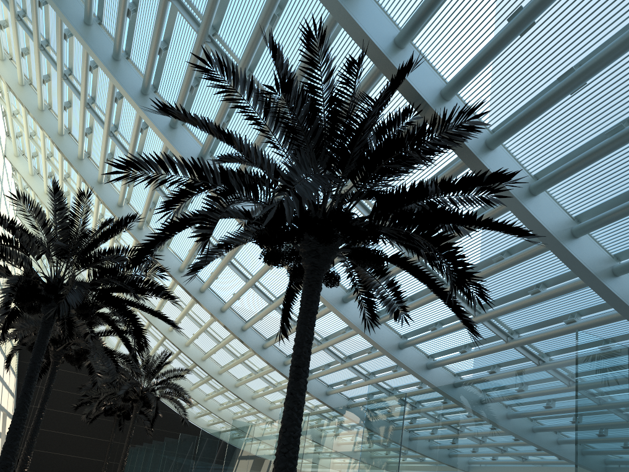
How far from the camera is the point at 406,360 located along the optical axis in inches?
530

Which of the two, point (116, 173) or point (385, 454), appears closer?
point (385, 454)

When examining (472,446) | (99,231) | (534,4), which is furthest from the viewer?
(99,231)

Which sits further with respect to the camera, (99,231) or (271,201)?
(99,231)

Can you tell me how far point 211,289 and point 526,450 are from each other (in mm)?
15243

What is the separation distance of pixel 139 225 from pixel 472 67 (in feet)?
43.1

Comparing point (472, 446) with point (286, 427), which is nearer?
point (472, 446)

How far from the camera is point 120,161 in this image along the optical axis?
629 cm

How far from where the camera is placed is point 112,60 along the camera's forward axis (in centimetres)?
1317

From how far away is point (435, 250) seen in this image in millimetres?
6303

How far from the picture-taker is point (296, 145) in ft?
21.0

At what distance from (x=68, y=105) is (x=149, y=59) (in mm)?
6474

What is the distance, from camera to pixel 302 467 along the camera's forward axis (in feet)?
26.5

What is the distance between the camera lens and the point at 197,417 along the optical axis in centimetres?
3330

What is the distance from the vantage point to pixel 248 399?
23.6 metres

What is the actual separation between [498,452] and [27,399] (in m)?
8.98

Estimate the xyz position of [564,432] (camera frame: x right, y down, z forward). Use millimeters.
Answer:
(1944, 1500, 3975)

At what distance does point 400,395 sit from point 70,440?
31.1 metres

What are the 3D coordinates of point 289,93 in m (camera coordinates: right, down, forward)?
(-0.24, -1.37, 5.67)

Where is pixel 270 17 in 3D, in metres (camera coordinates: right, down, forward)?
(-0.70, -3.41, 9.38)

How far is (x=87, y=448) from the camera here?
3105 centimetres

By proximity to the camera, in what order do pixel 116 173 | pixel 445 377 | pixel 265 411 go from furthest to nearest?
pixel 265 411 > pixel 445 377 > pixel 116 173

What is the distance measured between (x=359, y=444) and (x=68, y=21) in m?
11.5
